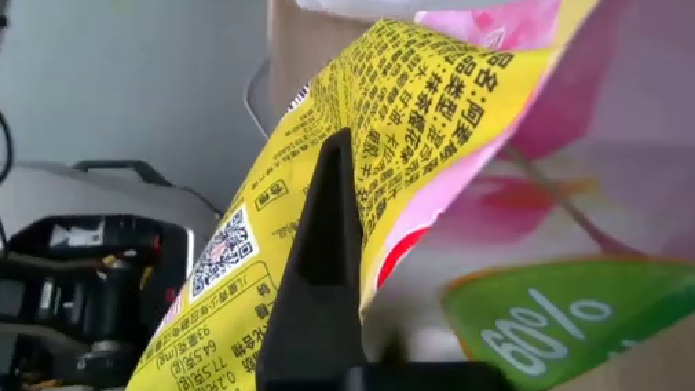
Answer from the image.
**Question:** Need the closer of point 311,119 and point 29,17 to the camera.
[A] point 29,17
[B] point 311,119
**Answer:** [B] point 311,119

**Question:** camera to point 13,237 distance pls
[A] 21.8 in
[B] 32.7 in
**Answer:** [B] 32.7 in

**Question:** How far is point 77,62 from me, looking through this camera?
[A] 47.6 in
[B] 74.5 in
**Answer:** [A] 47.6 in

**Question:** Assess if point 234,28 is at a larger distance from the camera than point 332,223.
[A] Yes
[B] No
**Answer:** [A] Yes

